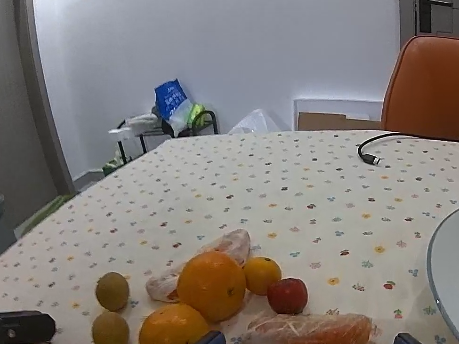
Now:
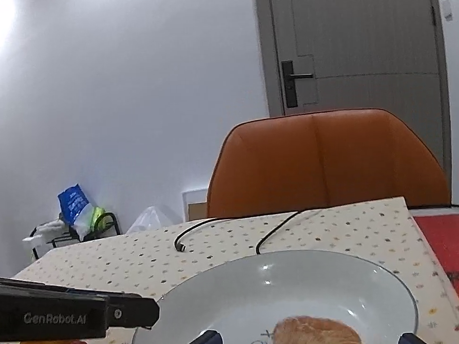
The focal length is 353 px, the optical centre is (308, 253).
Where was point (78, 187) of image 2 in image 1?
[177, 82]
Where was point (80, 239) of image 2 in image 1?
[175, 134]
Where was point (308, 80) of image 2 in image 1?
[445, 8]
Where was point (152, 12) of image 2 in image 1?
out of view
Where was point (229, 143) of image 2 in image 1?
[406, 55]
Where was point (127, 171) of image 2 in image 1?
[234, 70]
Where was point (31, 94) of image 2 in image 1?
out of view
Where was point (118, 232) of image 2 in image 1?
[216, 131]
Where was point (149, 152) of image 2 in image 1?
[261, 54]
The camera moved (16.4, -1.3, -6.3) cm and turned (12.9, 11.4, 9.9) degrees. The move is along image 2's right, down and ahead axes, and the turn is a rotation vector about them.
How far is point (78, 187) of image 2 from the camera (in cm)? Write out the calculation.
Same point in image 1: (177, 82)
Lens distortion: too large to triangulate
Depth by eye ~ 173.6 cm
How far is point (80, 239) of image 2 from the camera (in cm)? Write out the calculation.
Same point in image 1: (175, 134)
Lens distortion: too large to triangulate
Depth by eye ~ 168.8 cm
